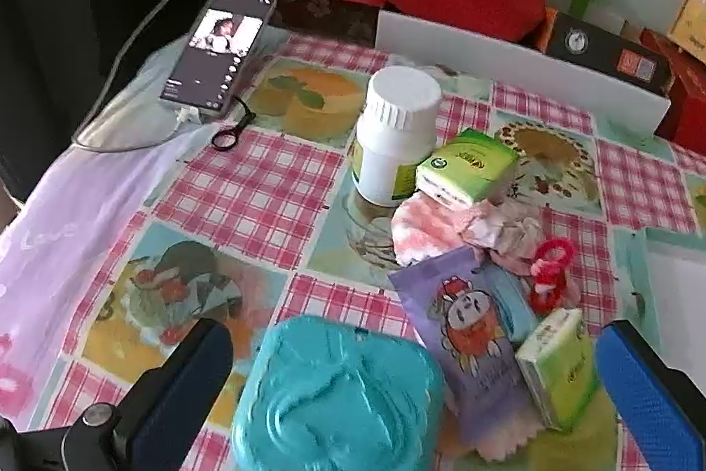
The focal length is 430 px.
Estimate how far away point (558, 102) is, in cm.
47.5
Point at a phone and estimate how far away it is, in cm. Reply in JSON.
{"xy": [236, 14], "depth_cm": 40.2}
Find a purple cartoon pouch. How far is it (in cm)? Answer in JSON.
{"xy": [450, 301], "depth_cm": 21.3}
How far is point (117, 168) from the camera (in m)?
0.306
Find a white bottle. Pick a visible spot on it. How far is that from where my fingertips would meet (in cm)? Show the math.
Where the fingertips would meet: pixel (410, 312), depth ≈ 13.1 cm
White bottle: pixel (396, 134), depth ≈ 28.1 cm
Ahead = object depth - fingertip depth = 28.1 - 13.1 = 15.0 cm
Right of the fingertips ≈ -1.0 cm
Down from the fingertips ≈ -7.8 cm
Total distance = √(ahead² + right² + down²) = √(15.0² + (-1.0)² + (-7.8)²) = 16.9 cm
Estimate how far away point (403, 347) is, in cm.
17.8
